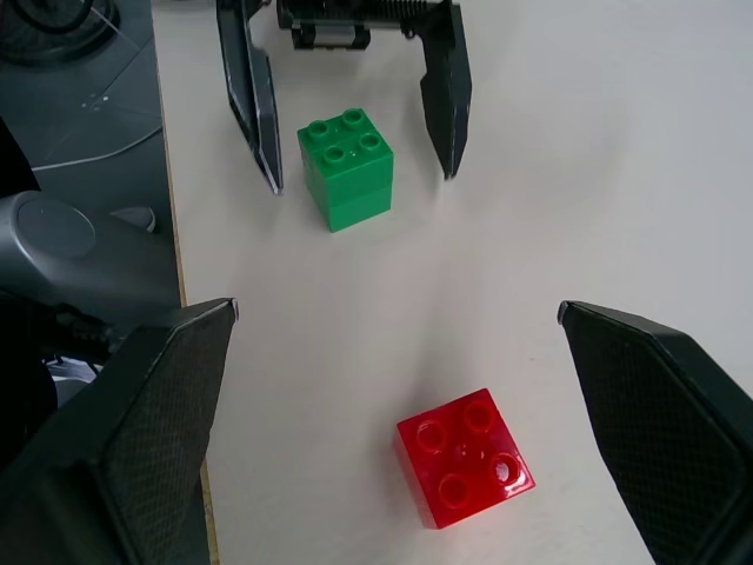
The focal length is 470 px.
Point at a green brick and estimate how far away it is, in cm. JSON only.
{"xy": [348, 161], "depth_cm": 17.8}
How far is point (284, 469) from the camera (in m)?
0.16
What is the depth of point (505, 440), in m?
0.13
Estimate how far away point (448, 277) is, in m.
0.20
